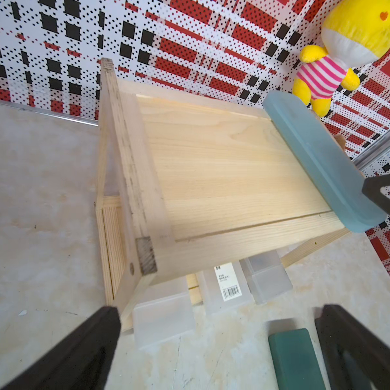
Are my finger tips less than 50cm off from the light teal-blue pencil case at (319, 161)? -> Yes
